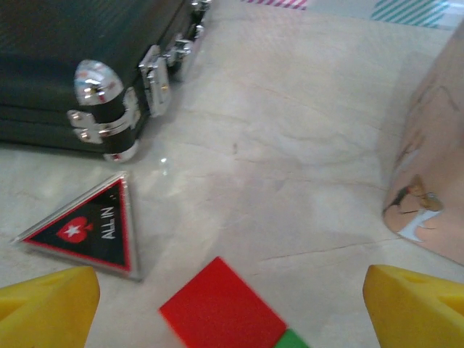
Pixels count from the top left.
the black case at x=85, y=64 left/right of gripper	Left
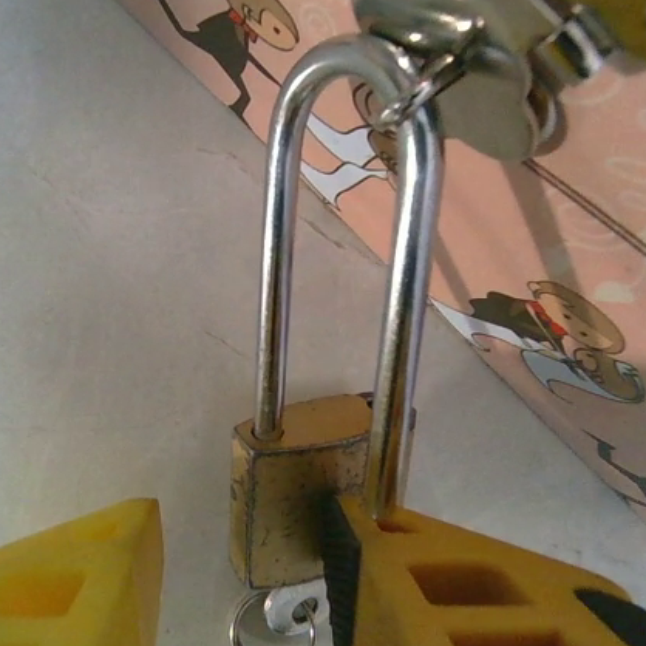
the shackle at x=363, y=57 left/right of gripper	Right
